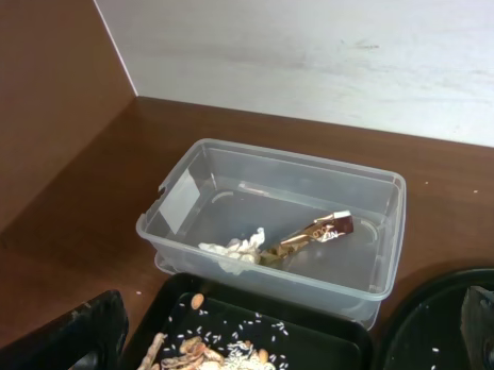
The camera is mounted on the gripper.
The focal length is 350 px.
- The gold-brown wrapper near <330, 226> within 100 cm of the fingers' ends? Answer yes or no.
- yes
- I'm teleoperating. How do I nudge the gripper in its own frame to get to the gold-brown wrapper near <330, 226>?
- 4.9 cm to the right, then 20.1 cm down, then 35.2 cm forward
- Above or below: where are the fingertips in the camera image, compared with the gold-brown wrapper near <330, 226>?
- below
